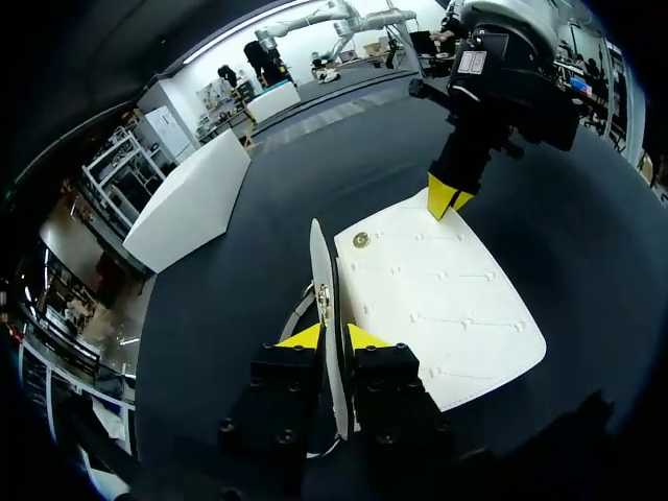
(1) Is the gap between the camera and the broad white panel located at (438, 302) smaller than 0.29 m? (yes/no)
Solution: Yes.
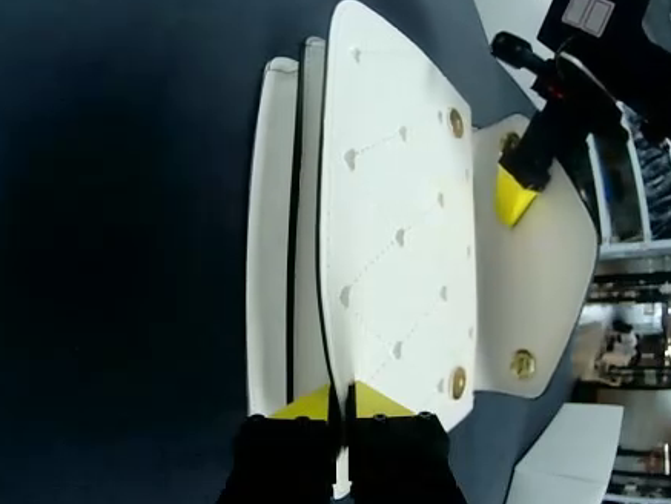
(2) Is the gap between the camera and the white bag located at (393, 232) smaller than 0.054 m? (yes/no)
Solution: No.
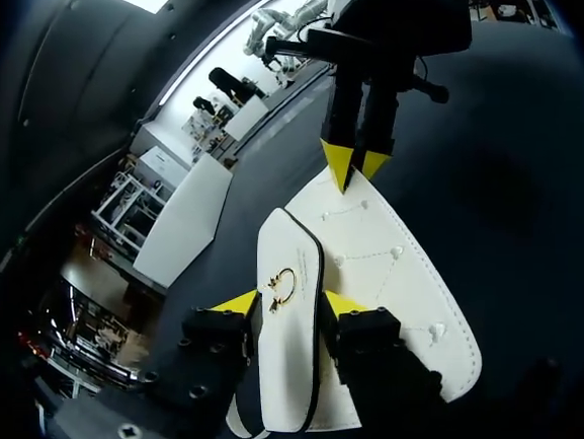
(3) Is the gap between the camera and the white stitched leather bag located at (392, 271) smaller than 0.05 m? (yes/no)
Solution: No.
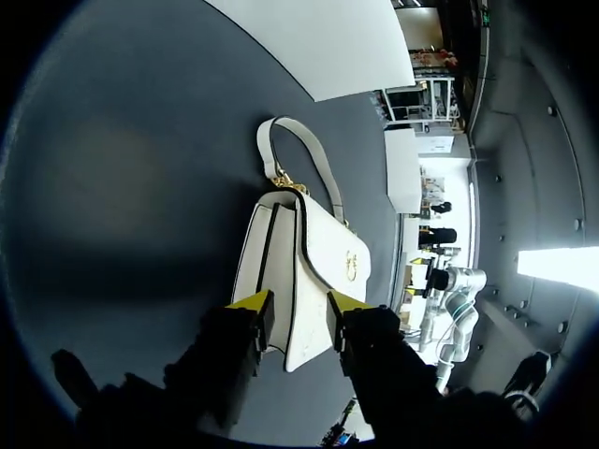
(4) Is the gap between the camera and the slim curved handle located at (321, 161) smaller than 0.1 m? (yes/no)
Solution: No.
